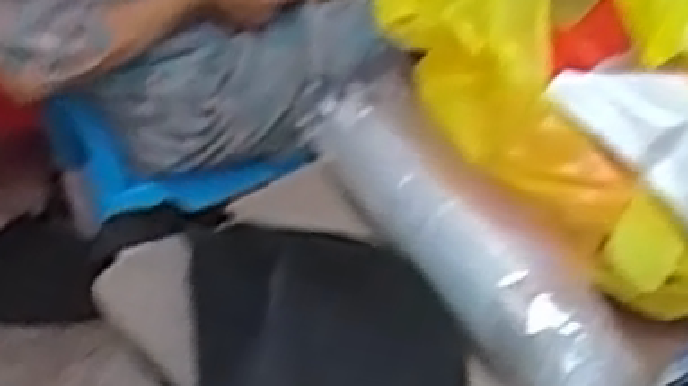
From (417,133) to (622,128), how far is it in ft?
0.471

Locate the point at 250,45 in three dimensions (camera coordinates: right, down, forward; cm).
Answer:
(-9.7, -15.5, 133.1)

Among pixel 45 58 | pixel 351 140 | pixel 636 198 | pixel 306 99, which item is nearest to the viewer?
pixel 636 198

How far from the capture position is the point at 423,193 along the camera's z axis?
72.9cm

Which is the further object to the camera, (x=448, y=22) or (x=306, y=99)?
(x=306, y=99)

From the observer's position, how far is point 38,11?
113.7 centimetres

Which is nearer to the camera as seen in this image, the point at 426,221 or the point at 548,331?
the point at 548,331

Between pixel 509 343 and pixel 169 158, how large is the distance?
2.475ft

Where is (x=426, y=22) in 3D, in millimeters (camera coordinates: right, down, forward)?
(44, -91, 664)

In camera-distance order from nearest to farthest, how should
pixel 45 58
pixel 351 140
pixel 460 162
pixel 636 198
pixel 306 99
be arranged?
pixel 636 198, pixel 460 162, pixel 351 140, pixel 45 58, pixel 306 99

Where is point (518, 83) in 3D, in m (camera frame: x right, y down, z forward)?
(0.086, -0.054, 0.608)

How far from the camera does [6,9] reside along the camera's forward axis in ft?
3.690

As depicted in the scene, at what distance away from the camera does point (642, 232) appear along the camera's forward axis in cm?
61.7

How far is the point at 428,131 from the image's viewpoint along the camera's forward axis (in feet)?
2.387

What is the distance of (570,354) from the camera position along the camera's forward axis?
0.608 metres

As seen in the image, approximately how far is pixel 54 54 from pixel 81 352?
0.482 m

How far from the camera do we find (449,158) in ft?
2.312

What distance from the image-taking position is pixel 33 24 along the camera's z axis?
3.739 ft

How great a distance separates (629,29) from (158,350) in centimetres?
34.1

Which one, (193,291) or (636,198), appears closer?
(636,198)

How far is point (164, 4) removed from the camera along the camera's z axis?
4.283 ft

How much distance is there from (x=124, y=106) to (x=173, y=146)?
0.208 ft

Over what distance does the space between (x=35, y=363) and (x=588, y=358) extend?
1071mm
